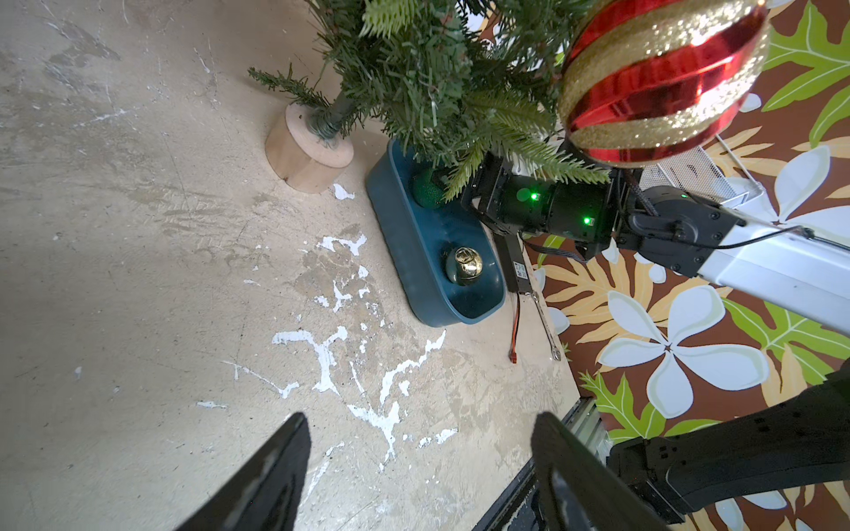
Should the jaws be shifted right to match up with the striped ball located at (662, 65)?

Yes

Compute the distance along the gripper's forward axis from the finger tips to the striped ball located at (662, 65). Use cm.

6.7 cm

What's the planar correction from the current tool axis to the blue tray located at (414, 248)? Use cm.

1.0 cm left, 5.3 cm down

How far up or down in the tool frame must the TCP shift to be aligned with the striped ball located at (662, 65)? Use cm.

10.0 cm up

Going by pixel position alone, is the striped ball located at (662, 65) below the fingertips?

No

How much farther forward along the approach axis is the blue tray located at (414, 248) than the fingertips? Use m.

0.250 m

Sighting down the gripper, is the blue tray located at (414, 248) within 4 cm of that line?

No

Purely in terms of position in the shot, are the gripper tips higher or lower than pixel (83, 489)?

Higher

